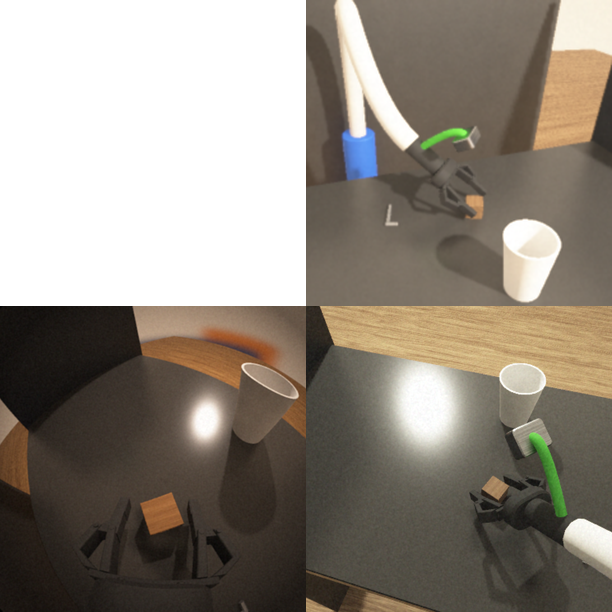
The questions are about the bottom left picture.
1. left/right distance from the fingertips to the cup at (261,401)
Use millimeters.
120 millimeters to the right
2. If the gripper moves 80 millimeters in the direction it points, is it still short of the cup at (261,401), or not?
nope
